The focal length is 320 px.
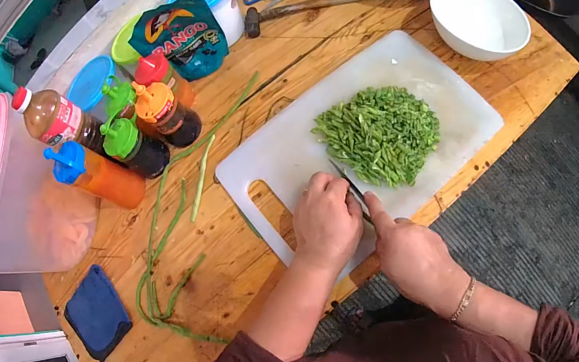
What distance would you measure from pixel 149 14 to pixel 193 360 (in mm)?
517

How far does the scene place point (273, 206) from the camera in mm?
463

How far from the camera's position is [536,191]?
3.594ft

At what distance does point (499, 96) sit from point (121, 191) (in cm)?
64.4

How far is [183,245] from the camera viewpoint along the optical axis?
478 mm

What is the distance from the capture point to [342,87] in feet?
1.59

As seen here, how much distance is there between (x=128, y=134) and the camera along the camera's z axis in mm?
423

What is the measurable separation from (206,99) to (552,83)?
638 millimetres

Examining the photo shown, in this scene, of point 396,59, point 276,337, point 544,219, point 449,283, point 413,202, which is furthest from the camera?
point 544,219

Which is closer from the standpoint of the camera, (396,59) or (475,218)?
(396,59)

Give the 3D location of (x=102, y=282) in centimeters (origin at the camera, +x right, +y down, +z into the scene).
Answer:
(-34.5, 16.7, 48.1)

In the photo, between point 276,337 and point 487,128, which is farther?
point 487,128

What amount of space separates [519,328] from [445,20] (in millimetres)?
441

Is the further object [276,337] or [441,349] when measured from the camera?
[276,337]

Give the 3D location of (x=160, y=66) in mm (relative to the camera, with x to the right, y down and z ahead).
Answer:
(-209, -181, 453)

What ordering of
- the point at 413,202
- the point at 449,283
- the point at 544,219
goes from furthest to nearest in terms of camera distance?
the point at 544,219 → the point at 413,202 → the point at 449,283

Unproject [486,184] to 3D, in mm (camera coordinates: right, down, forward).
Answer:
(818, 0, 1155)

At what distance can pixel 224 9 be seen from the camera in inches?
19.42

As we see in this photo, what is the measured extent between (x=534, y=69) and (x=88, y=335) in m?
0.96

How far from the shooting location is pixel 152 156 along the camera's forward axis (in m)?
0.52

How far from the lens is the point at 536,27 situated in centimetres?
46.1

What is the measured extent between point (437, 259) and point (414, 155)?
6.50 inches

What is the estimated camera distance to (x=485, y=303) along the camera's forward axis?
27.0cm
